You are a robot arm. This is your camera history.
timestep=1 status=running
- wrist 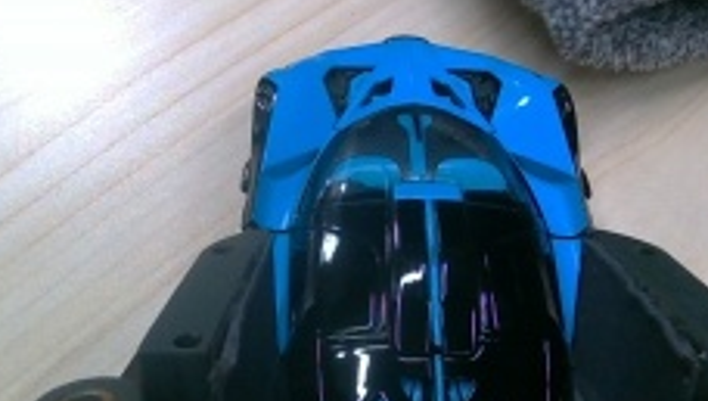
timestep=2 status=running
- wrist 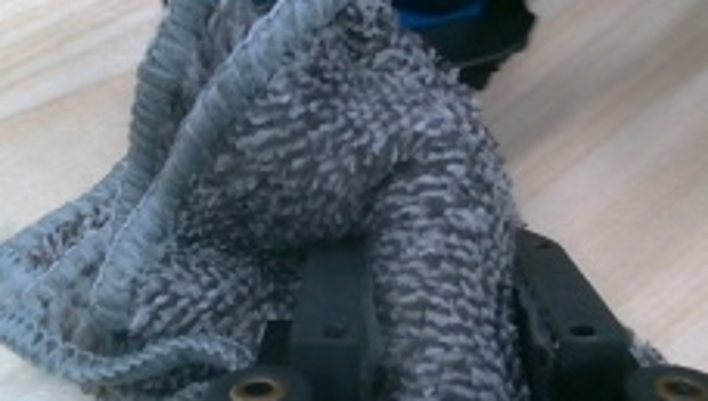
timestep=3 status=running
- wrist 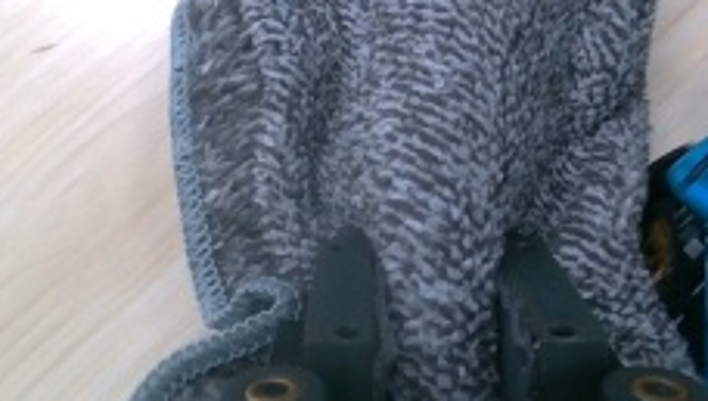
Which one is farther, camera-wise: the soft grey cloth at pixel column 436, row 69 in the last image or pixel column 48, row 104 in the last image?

pixel column 48, row 104 in the last image

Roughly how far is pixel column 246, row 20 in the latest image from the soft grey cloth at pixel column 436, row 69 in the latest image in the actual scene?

~37 mm

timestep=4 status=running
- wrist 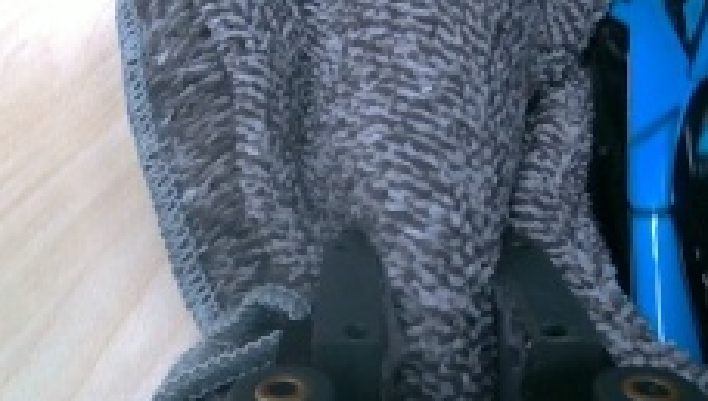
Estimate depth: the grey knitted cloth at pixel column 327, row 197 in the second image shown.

About 78 mm.

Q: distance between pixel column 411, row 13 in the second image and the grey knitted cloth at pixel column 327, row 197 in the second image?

Best guess: 45 mm.

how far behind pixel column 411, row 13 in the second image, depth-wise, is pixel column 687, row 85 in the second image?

Pixel column 687, row 85 in the second image is 41 mm farther back.

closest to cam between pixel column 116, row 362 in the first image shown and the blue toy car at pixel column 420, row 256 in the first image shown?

The blue toy car at pixel column 420, row 256 in the first image shown is closest.

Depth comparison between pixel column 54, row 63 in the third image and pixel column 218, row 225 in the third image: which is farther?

Pixel column 54, row 63 in the third image, I'd say.

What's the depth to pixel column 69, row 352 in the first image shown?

Maybe 130 mm.

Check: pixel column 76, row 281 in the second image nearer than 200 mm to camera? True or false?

true

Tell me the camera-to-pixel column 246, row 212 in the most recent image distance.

Close to 101 mm.

